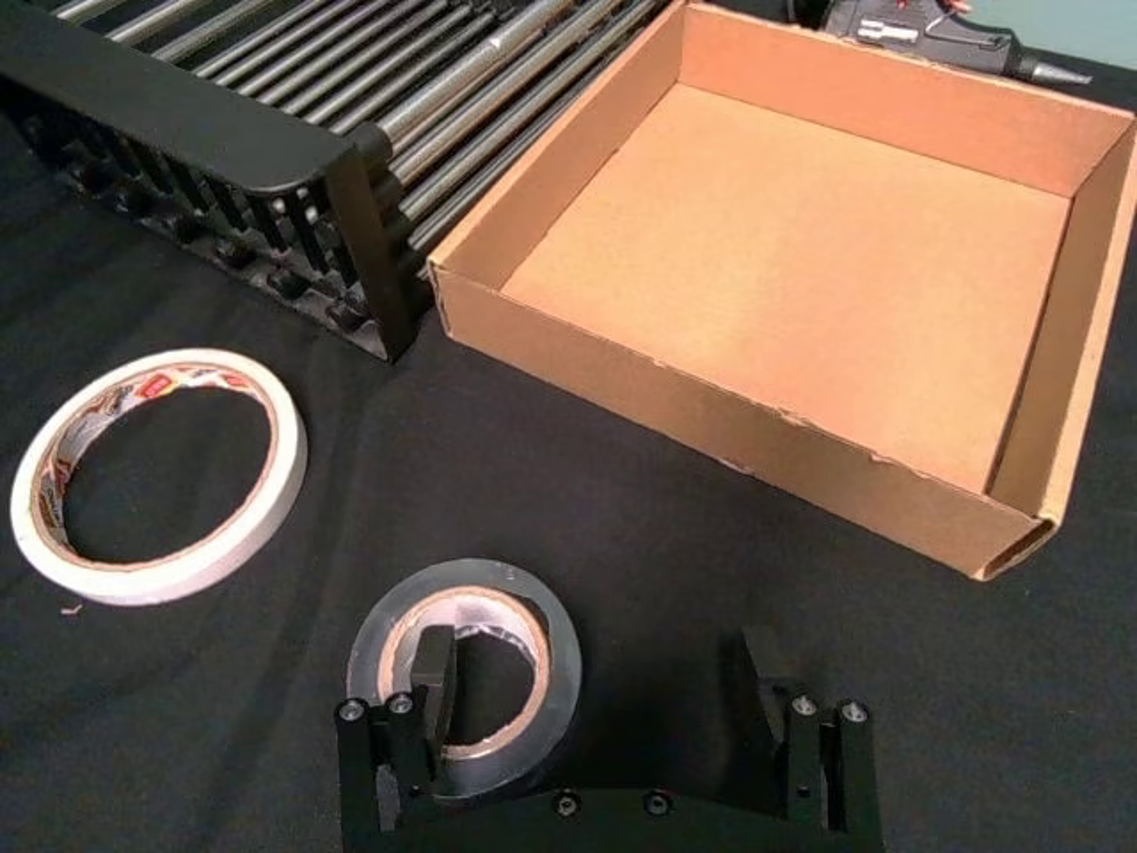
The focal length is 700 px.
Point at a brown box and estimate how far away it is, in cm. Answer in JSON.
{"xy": [826, 258], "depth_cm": 28.2}
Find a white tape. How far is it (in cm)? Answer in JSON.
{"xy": [174, 576], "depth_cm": 20.8}
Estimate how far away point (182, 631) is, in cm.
20.9
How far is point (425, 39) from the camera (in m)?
0.362
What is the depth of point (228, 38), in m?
0.370
